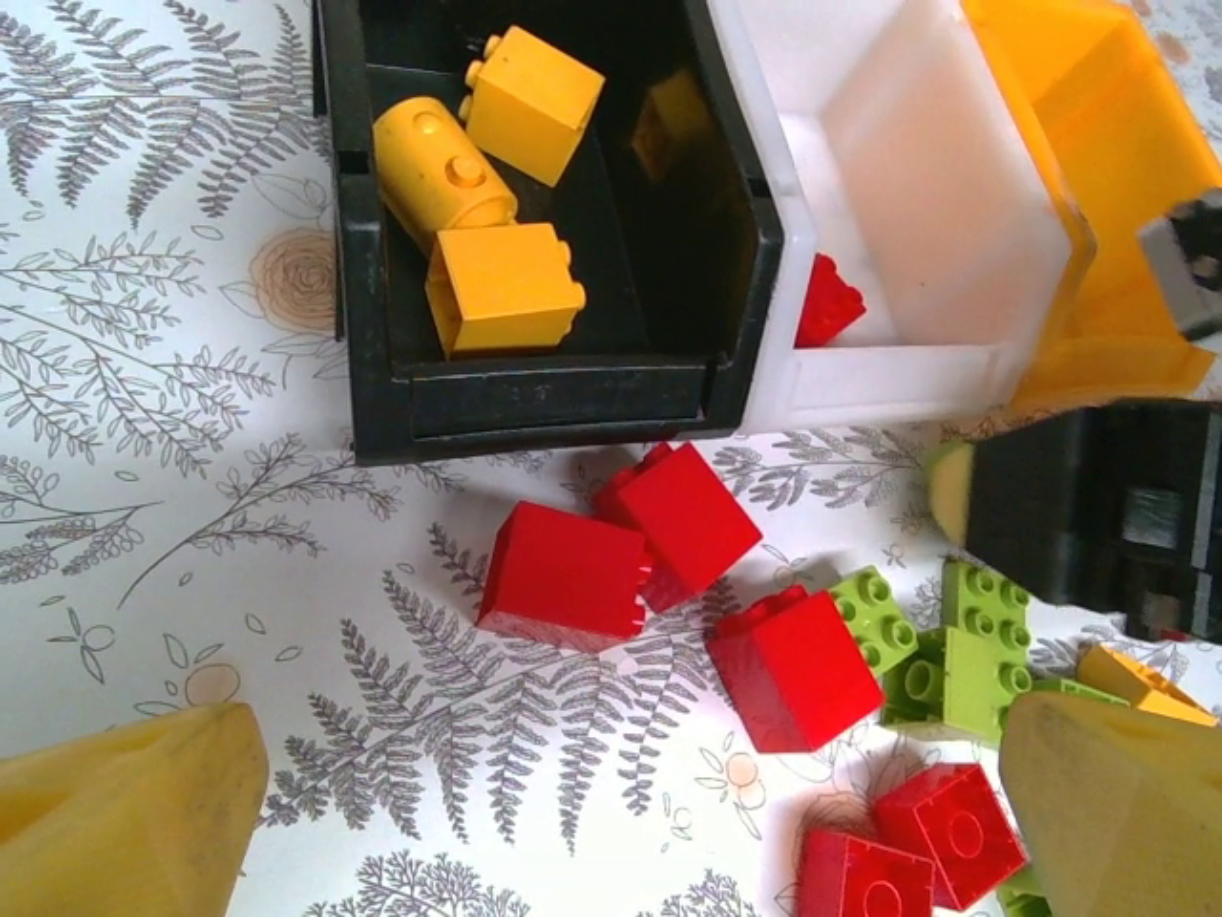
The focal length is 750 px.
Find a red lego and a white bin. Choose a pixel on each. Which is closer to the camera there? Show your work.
Red lego: at (673, 497), depth ≈ 22.4 cm
White bin: at (892, 153), depth ≈ 31.5 cm
Compare the depths: 22.4 < 31.5
Answer: red lego
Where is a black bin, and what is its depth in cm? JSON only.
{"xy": [669, 220], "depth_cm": 25.2}
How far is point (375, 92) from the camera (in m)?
0.28
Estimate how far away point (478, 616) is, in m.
0.22
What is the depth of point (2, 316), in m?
0.21
